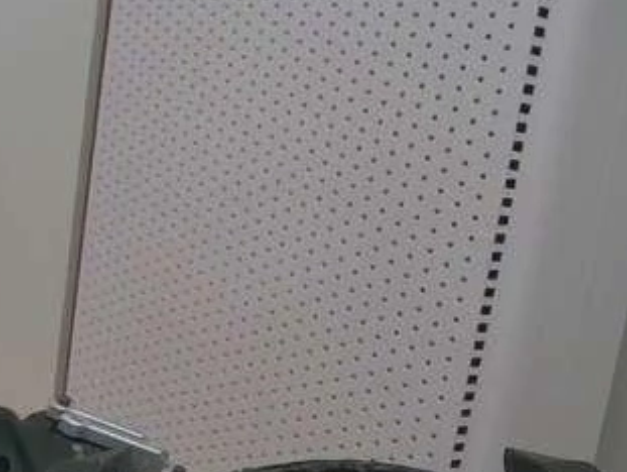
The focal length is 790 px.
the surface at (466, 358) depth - 0.632 meters
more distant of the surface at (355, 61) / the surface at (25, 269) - The surface at (25, 269)
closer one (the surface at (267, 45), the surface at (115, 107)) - The surface at (267, 45)
